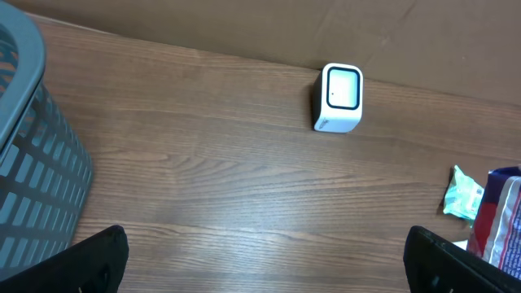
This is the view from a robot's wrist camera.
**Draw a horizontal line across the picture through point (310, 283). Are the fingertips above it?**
Yes

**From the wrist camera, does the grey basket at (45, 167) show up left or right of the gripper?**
Left

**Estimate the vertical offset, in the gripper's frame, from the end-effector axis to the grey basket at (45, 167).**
Down by 74 mm

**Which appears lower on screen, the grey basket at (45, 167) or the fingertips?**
The fingertips

